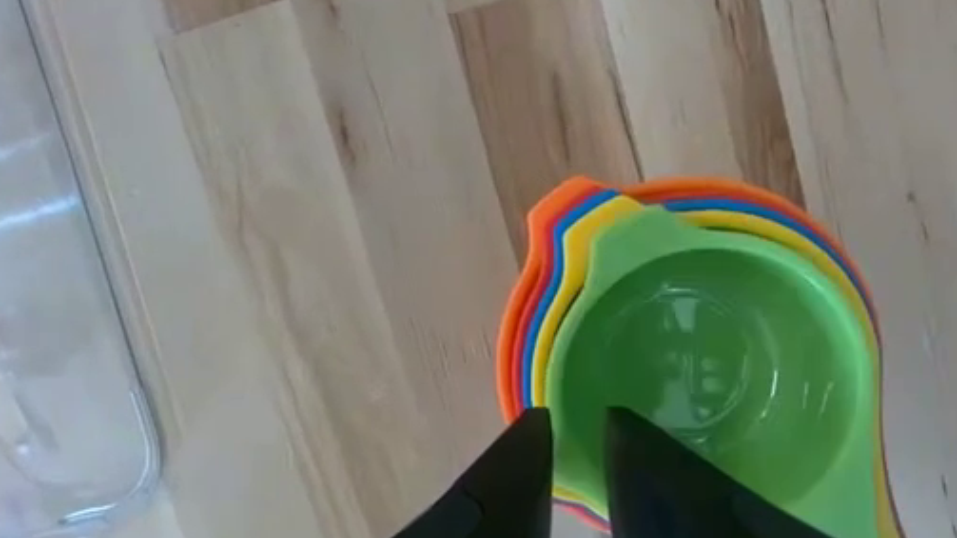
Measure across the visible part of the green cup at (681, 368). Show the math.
Actual span ~ 6.4 cm
Endpoints: (554, 349), (875, 398)
Apparent span = sqrt((875 - 554)**2 + (398 - 349)**2) = 325 px
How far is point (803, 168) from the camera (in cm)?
18.2
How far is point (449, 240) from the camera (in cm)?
19.0
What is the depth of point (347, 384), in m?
0.198
